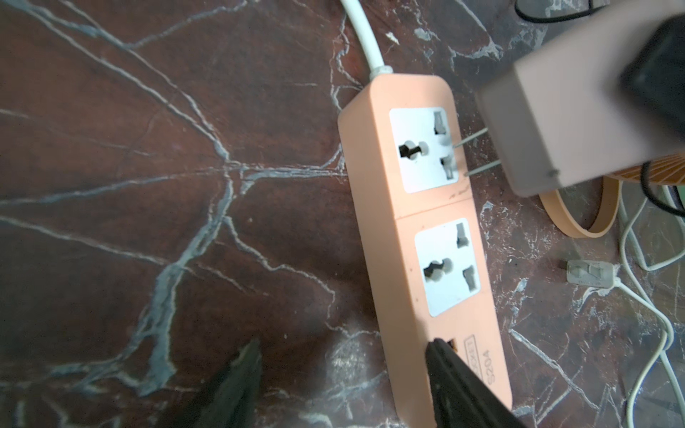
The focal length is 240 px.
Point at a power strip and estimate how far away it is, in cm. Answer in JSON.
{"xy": [415, 207], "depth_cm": 10.2}
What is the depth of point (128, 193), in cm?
8.5
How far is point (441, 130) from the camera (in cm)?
11.3
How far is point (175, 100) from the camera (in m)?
0.093
